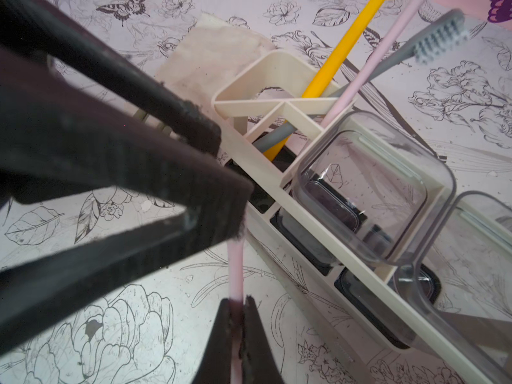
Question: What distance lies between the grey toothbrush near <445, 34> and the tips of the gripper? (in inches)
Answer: 6 in

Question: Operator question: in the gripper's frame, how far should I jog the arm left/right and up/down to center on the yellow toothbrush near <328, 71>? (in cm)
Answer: right by 6 cm and up by 9 cm

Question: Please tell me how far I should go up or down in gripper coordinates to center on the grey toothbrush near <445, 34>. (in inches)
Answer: up by 4 in

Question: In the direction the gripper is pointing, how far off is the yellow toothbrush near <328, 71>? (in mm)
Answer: 103 mm

